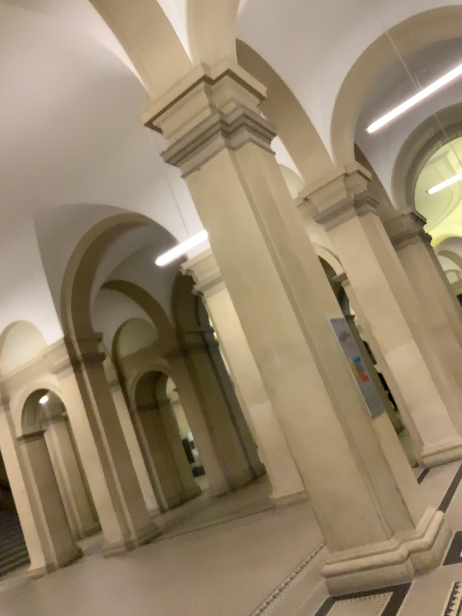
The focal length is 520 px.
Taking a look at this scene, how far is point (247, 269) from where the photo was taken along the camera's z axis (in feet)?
15.5

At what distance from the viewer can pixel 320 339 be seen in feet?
14.7

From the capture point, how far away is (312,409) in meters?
4.36

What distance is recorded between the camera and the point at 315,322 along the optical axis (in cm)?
452

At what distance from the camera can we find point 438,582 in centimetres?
366

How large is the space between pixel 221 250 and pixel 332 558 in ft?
9.23

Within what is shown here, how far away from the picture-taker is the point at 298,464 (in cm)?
444

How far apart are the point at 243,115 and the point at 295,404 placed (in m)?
2.76

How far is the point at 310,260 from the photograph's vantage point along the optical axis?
4855mm

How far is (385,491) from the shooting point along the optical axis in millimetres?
4195

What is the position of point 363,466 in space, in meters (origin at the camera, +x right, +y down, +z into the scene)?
(1.09, 1.35, 4.22)

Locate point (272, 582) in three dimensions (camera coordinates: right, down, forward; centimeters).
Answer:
(40, 263, 485)

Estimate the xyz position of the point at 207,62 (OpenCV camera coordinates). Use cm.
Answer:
(-22, -226, 489)

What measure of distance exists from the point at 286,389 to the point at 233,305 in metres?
0.92

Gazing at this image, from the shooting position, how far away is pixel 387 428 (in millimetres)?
4566
